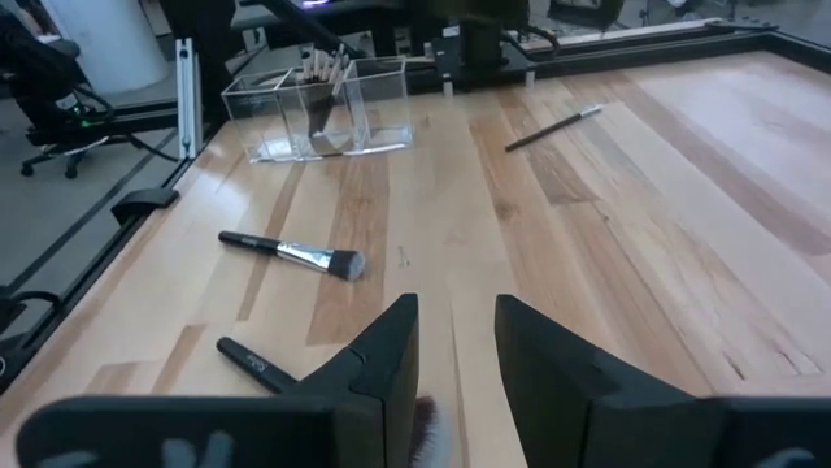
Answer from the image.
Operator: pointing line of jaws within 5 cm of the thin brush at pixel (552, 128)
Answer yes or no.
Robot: no
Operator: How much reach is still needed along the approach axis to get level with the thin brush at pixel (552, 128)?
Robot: 35.1 cm or so.
